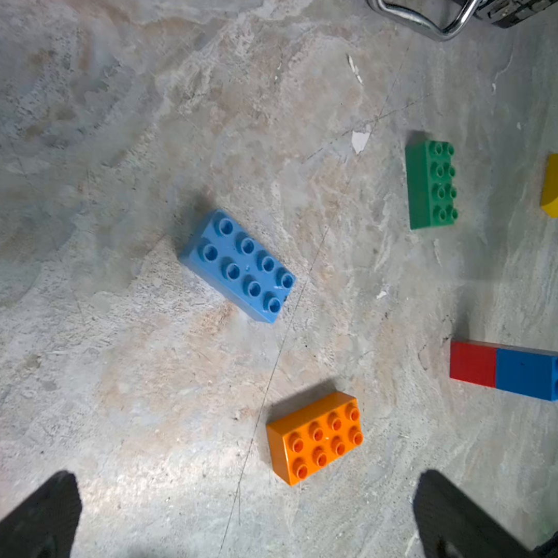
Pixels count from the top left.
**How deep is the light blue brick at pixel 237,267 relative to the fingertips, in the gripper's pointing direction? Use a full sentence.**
Along where the gripper points, the separation between its tips and the light blue brick at pixel 237,267 is 11.2 centimeters.

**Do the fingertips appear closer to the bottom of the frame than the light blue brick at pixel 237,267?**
Yes.

